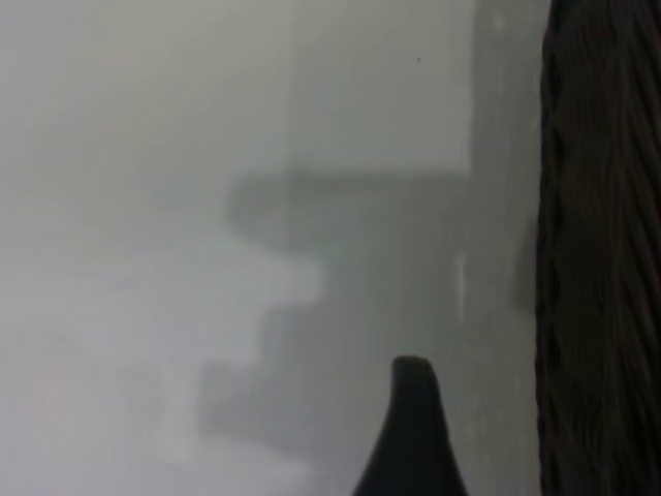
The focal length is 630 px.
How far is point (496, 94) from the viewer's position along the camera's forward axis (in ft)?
0.808

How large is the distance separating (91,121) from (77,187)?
0.026 m

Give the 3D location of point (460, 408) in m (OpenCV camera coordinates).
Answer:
(0.047, 0.058, 0.242)

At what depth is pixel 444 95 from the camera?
0.247 meters

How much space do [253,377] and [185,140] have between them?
0.316 feet

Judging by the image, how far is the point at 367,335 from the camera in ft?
0.800

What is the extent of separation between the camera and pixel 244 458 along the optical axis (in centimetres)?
24.3

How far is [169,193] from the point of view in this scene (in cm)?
24.7

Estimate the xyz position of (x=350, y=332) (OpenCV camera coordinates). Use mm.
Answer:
(5, 30, 244)

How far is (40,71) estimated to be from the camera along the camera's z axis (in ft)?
0.819

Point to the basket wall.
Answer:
(603,259)

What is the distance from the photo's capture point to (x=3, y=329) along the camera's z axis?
24.6 cm

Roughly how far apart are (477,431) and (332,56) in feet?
0.509

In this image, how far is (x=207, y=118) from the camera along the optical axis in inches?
9.76

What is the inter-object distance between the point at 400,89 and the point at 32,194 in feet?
0.487
